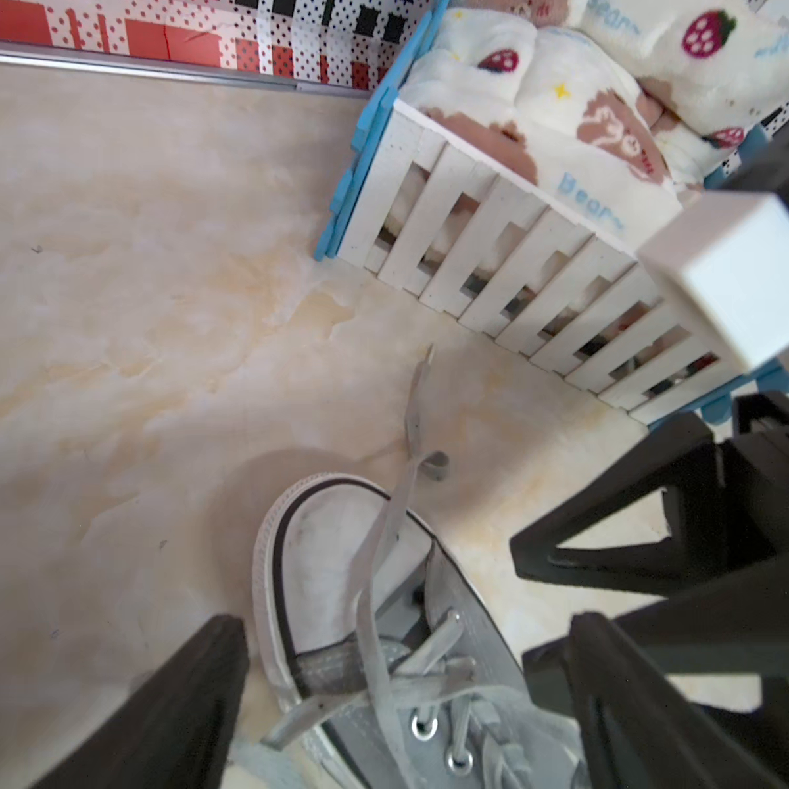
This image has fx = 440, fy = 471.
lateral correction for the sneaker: 3 mm left
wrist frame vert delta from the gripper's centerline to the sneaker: 68 mm down
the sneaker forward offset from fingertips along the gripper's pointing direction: 37 mm
